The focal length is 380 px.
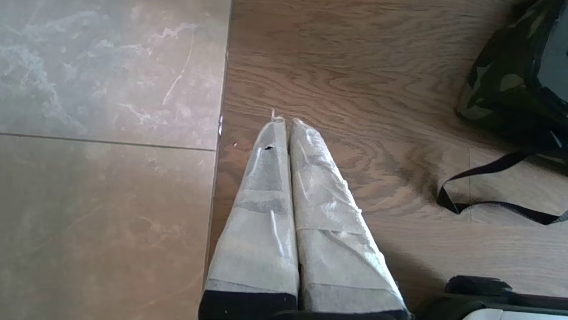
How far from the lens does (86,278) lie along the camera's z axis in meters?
0.592

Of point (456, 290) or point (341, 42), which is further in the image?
point (341, 42)

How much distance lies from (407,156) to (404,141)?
26 mm

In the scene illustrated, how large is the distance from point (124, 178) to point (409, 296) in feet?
1.697

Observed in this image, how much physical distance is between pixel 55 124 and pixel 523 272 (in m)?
0.841

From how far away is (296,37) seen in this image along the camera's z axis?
69.0 centimetres

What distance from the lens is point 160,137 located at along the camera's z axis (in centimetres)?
63.9

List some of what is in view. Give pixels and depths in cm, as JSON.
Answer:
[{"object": "bag", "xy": [500, 82], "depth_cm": 58.8}]

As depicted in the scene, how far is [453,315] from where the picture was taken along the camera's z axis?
398 millimetres

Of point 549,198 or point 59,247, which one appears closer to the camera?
point 59,247

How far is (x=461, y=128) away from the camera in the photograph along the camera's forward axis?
68.6 centimetres

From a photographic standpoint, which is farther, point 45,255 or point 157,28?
point 157,28

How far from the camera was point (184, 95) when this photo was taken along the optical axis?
65.5 centimetres

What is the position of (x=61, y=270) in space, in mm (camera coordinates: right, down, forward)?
(-368, 184, 592)

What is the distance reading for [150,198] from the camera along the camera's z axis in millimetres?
621

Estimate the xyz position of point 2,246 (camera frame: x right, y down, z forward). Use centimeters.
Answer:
(-47.6, 14.7, 59.2)

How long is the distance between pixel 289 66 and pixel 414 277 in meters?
0.421

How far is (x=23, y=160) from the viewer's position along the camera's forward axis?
0.614 meters
